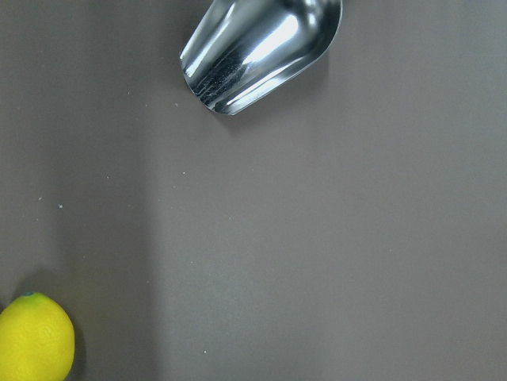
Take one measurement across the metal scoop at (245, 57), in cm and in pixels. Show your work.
Actual size ≈ 12.1 cm
Opposite edges: (180, 57), (318, 57)
Size in pixels = 318 − 180 = 138 px
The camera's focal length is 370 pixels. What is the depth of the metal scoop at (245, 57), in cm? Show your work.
Depth = focal length × actual size ÷ size in pixels = 370 × 12.1 ÷ 138 = 32.4 cm
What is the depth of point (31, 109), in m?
0.334
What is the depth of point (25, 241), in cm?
34.7
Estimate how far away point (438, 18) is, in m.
0.354
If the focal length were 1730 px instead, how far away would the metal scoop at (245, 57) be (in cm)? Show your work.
Depth = focal length × actual size ÷ size in pixels = 1730 × 12.1 ÷ 138 = 151.7 cm
